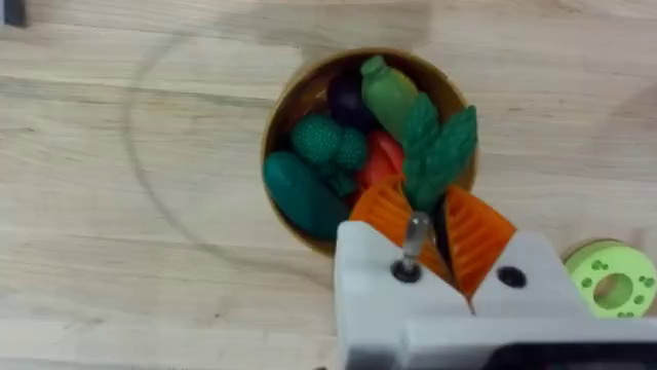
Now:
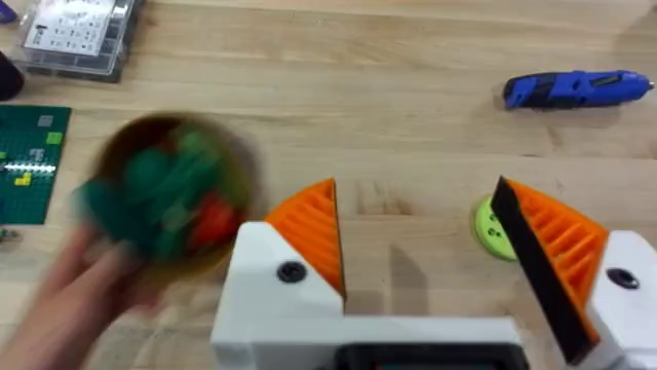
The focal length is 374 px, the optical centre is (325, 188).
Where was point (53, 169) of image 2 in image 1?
out of view
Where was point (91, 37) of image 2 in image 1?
out of view
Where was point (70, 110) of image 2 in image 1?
out of view
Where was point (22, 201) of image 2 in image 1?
out of view
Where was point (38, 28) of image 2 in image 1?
out of view
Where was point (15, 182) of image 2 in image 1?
out of view
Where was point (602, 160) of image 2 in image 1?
out of view
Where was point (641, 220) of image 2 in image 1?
out of view
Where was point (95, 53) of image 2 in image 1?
out of view
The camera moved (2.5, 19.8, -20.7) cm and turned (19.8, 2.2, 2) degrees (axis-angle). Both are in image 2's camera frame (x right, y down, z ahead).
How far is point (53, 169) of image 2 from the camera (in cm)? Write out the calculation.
Same point in image 1: out of view, so can't triangulate
Estimated depth ≈ 49.6 cm
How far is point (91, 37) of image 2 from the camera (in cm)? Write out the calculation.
Same point in image 1: out of view, so can't triangulate
Estimated depth ≈ 51.0 cm
